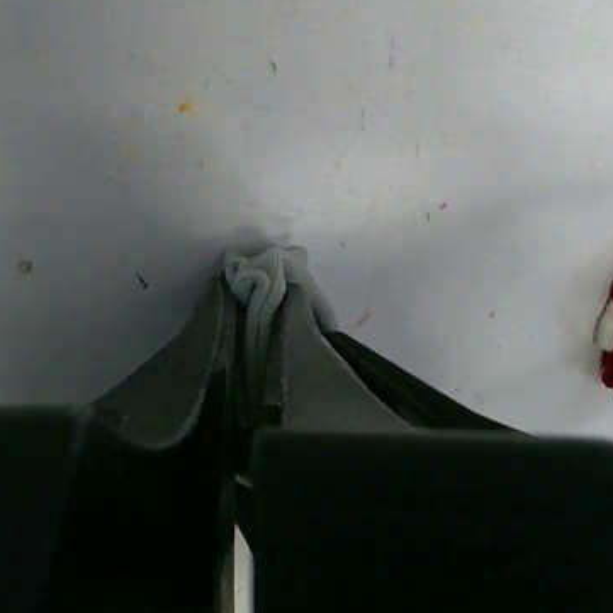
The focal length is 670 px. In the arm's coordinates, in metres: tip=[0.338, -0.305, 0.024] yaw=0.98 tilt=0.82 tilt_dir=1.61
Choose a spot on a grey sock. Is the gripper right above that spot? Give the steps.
Grey sock: pixel (260, 274)
Going straight down, the gripper lands at: (231, 273)
Error right in the image ≈ -0.002 m
Error up in the image ≈ 0.006 m
Image right, in the arm's axes = (cos(yaw), sin(yaw)) = (cos(0.98), sin(0.98)) = (0.557, 0.830)
Image up, in the arm's axes = (-sin(yaw), cos(yaw)) = (-0.830, 0.557)
Move = error right · image right + error up · image up = -0.002 · (0.557, 0.830) + 0.006 · (-0.830, 0.557) = (-0.006, 0.002) m
Goal = tip + move = (0.338, -0.305) + (-0.006, 0.002) = (0.332, -0.303) m
Distance to move = √((-0.006)² + 0.002²) = 0.006 m
Lined up (within 0.02 m)? 0.006 < 0.02, so yes
